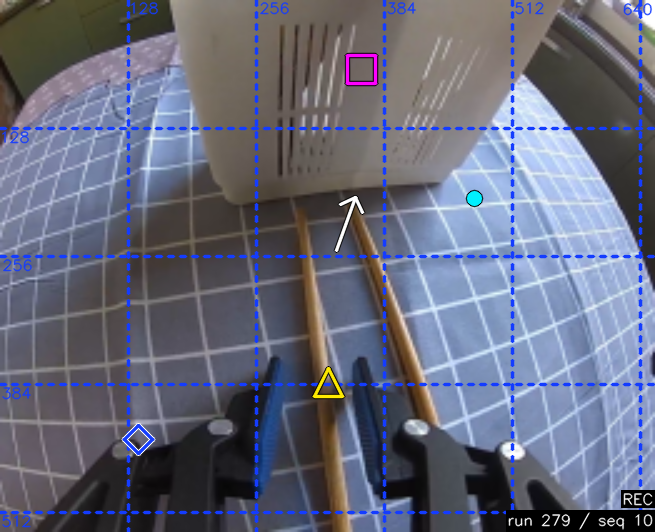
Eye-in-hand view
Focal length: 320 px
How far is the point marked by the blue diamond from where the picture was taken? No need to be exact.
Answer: 105 millimetres.
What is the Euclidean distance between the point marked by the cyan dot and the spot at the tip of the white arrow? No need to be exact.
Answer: 77 millimetres.
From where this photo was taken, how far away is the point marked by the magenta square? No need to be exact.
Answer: 96 millimetres.
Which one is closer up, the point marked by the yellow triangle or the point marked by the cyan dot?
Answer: The point marked by the yellow triangle.
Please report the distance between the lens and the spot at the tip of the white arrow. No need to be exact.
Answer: 168 millimetres.
